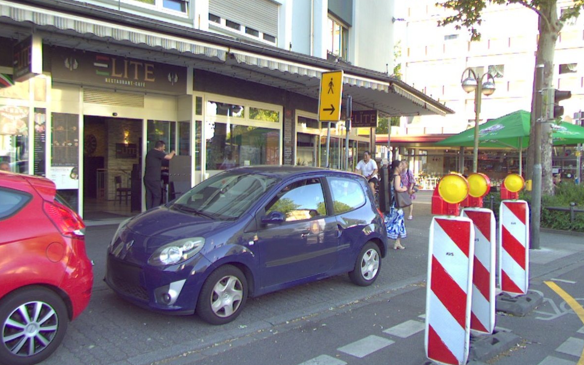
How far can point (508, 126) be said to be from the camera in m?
15.3

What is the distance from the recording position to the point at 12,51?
27.2 feet

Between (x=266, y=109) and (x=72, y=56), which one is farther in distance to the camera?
(x=266, y=109)

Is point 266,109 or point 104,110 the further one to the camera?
point 266,109

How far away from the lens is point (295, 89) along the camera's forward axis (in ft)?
47.5

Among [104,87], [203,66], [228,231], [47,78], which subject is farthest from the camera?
[203,66]

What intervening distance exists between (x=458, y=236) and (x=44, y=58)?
8930 mm

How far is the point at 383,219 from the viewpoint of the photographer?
21.6 feet

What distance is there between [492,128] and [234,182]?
42.0ft

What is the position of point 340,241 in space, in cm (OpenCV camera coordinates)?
(56, 68, 583)

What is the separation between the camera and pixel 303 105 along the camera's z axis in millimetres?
15020

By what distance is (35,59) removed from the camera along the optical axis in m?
7.42

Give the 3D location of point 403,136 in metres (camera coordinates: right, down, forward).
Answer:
(7.57, -3.01, 33.56)

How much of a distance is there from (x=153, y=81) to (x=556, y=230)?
9717 millimetres

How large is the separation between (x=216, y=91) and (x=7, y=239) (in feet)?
28.3

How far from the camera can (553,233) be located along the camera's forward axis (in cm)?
1115

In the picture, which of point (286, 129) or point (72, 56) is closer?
point (72, 56)

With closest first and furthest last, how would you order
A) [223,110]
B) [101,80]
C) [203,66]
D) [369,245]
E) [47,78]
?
[369,245]
[47,78]
[101,80]
[203,66]
[223,110]

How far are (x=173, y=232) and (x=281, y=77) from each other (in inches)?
336

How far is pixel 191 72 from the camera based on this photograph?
11027 mm

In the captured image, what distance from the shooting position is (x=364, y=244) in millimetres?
6250

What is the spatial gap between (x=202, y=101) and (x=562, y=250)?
7872 millimetres

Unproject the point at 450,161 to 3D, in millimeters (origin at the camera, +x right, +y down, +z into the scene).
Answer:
(14260, -1836, 44998)
